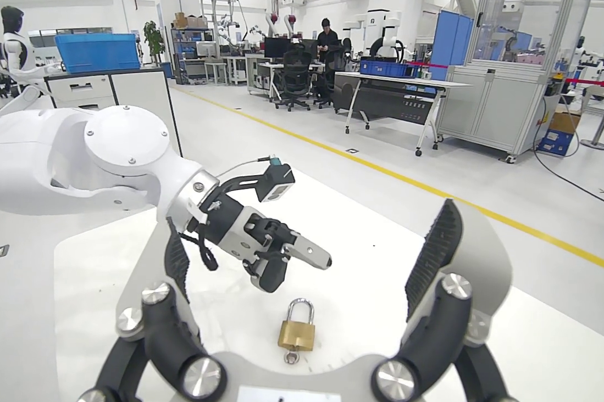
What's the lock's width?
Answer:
44 mm.
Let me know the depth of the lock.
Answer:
337 mm.
